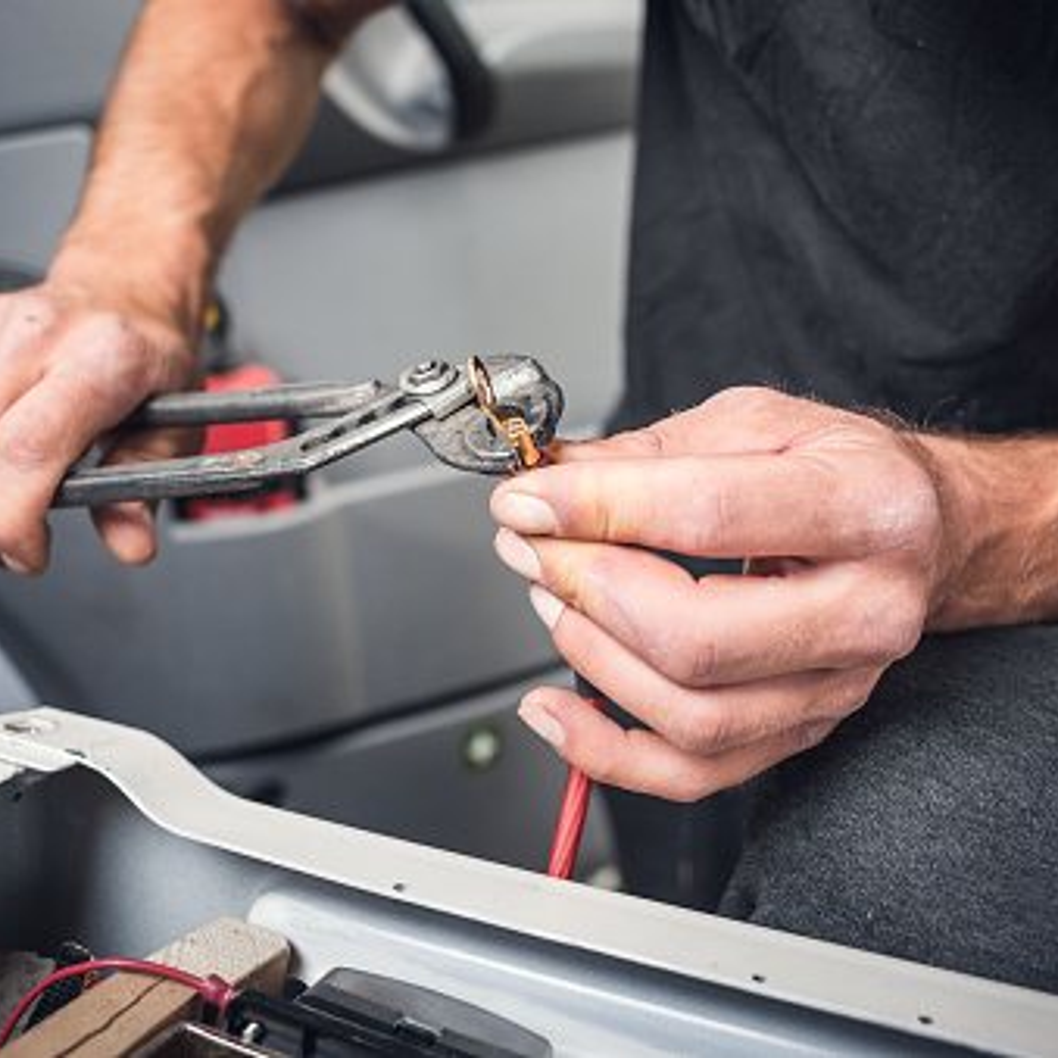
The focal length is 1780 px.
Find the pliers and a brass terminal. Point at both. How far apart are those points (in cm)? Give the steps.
Pliers: pixel (366, 413), depth ≈ 77.1 cm
Brass terminal: pixel (497, 419), depth ≈ 72.1 cm
Difference in the image plane ≈ 5.5 cm
Depth difference = 77.1 − 72.1 = 5.0 cm
Straight-line distance = √(difference in the image plane² + depth difference²) = √(5.5² + 5.0²) = 7.4 cm
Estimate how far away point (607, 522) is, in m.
0.67
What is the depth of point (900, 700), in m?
0.83
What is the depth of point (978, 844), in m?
0.76
